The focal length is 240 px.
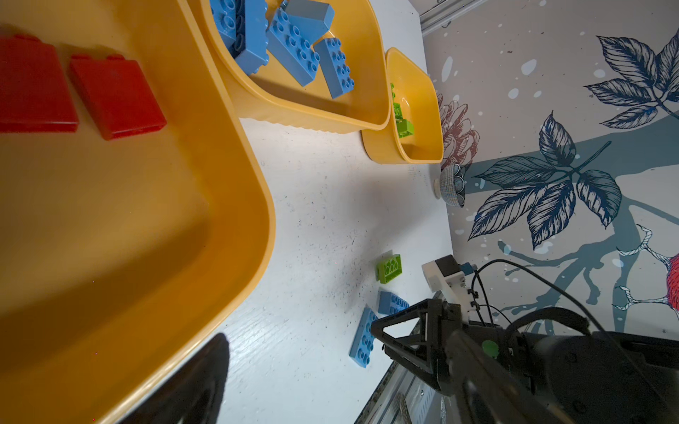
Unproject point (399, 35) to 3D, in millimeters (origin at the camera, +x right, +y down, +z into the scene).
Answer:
(145, -376, 559)

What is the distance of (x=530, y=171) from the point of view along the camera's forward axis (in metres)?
0.636

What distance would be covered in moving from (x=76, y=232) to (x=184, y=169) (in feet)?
0.222

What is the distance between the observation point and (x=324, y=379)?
0.273 m

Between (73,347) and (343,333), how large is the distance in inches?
9.67

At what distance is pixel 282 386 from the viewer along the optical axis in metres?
0.229

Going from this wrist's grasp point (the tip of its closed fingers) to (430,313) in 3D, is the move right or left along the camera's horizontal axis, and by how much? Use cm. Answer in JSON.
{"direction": "right", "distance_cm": 10.2}

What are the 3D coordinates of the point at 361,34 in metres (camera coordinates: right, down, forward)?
(0.032, -0.223, 0.329)

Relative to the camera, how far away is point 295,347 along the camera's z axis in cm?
24.6

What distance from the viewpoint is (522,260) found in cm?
67.8

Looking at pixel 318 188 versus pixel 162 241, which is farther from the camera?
pixel 318 188

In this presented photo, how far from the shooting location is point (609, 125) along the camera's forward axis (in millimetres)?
535

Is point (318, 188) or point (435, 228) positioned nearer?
point (318, 188)

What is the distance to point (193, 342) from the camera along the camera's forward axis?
0.118 m

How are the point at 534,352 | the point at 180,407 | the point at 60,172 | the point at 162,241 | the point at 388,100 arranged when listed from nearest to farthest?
1. the point at 180,407
2. the point at 60,172
3. the point at 162,241
4. the point at 534,352
5. the point at 388,100

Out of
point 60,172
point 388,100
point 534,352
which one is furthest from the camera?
point 388,100

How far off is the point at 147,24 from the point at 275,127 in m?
0.123

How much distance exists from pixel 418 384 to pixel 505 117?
656 millimetres

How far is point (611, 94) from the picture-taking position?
526 millimetres

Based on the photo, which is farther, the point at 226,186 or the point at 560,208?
the point at 560,208

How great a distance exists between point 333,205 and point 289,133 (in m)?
0.100

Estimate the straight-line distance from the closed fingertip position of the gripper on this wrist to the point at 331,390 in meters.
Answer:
0.240

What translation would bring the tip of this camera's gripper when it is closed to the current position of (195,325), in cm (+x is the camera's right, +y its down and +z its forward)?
(-7.4, 0.7, 3.1)

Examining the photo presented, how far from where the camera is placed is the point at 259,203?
159mm

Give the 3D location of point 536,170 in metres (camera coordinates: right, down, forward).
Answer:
(0.523, -0.089, 0.628)

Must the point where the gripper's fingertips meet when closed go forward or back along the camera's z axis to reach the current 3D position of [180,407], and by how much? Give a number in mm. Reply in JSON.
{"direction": "back", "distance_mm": 28}

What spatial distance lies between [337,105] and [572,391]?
346 millimetres
